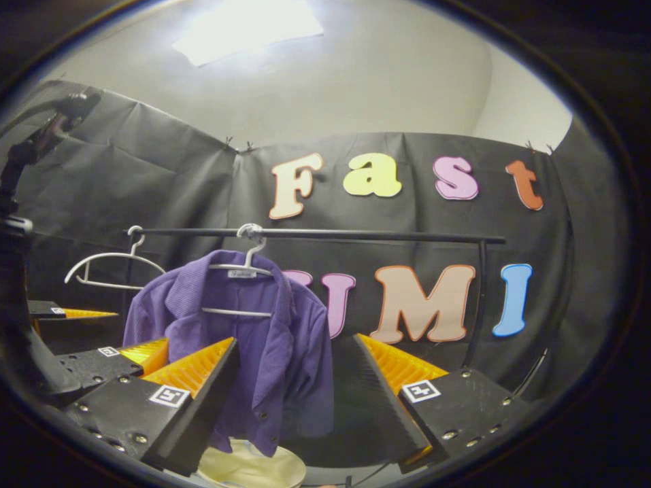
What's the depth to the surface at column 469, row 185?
74.1 centimeters.
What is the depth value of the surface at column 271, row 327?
34.7 centimeters.
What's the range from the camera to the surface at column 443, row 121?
87.7 centimeters.
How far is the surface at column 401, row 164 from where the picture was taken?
85.6 centimeters.
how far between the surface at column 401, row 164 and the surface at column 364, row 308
68.8 centimeters.
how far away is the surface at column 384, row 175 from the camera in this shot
85.7 centimeters.
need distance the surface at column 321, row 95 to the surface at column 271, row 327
136.6 centimeters.
